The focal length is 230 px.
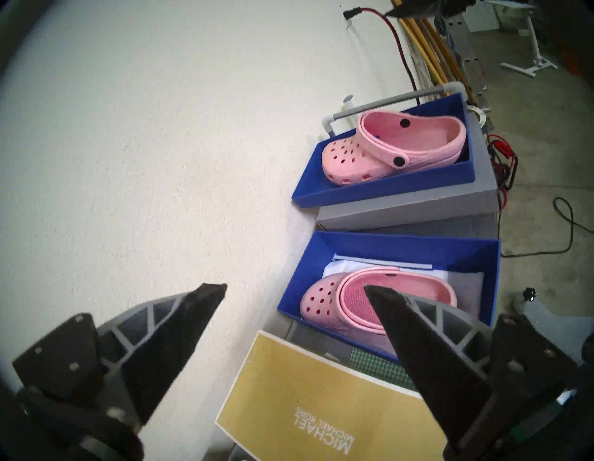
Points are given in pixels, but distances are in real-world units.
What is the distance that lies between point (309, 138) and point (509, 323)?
0.513m

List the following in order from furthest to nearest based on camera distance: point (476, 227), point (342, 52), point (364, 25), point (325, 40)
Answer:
point (364, 25) > point (342, 52) > point (325, 40) > point (476, 227)

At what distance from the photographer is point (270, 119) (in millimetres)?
421

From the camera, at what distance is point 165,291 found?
29.3 cm

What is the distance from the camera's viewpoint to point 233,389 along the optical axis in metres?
0.287

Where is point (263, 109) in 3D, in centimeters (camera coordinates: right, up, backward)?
(-5.9, 22.4, -40.8)

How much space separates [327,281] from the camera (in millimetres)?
397

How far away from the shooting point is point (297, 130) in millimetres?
477

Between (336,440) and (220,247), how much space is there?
0.960ft

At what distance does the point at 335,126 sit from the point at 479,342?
60.8 centimetres

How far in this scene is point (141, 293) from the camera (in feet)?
0.887

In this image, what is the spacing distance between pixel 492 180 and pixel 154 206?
42.9 centimetres

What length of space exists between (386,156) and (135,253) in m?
0.358

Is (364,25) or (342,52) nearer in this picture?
(342,52)

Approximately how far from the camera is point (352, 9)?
0.607 m

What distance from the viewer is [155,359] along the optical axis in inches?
2.54

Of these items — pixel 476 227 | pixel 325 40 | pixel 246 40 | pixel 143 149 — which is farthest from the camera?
pixel 325 40

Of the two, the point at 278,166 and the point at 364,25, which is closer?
the point at 278,166

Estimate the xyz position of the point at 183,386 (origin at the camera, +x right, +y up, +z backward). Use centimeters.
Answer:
(-17.1, -24.0, -30.6)

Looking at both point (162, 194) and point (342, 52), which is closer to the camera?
point (162, 194)

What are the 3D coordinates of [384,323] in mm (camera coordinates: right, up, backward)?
(39, -42, -96)

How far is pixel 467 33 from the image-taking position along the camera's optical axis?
1.105 m

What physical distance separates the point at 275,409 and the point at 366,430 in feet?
0.363
